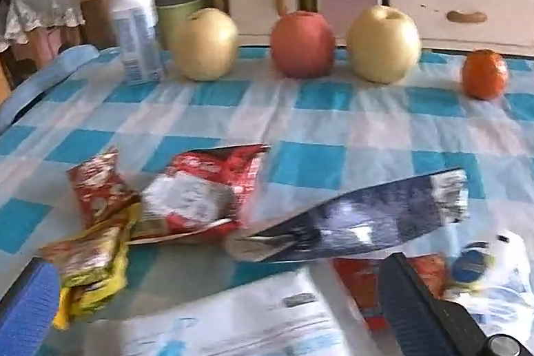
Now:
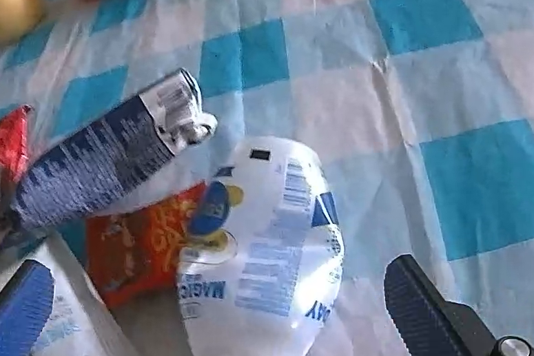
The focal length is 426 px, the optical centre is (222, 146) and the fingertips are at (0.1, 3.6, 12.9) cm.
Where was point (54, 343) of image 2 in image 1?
[320, 350]
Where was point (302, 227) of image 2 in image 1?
[520, 291]
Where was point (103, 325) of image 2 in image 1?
[359, 341]
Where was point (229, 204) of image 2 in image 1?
[485, 266]
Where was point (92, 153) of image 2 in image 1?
[385, 205]
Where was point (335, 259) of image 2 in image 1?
[531, 318]
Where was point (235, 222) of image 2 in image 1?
[488, 278]
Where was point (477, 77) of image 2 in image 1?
out of view
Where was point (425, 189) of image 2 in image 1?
out of view
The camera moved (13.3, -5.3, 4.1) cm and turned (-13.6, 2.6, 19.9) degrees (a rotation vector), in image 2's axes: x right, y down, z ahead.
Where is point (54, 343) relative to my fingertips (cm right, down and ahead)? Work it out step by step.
Match in image 1: (320, 350)
Lens distortion: too large to triangulate
Depth by eye ≈ 15.9 cm
Right of the camera ≈ -7.2 cm
Down from the camera ≈ 8.5 cm
From the fingertips = (right, down, depth) - fingertips = (-7.2, 8.5, 15.9) - (0.1, 3.6, 12.9) = (-7.3, 4.9, 3.0) cm
Between the fingers? no
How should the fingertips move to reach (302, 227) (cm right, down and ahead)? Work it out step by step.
Match in image 1: (520, 291)
Lens distortion: too large to triangulate
Depth by eye ≈ 15.1 cm
Right of the camera = (x - centre x) * depth / focal length = (302 - 222) * 15.1 / 426 = 2.8 cm
Down from the camera = (y - centre y) * depth / focal length = (227 - 146) * 15.1 / 426 = 2.9 cm
From the fingertips = (right, down, depth) - fingertips = (2.8, 2.9, 15.1) - (0.1, 3.6, 12.9) = (2.7, -0.7, 2.2) cm
Between the fingers? no
